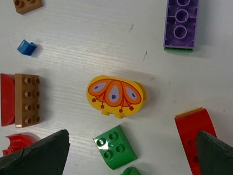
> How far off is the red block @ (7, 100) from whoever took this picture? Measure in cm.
25.9 cm
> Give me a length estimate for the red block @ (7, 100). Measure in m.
0.060 m
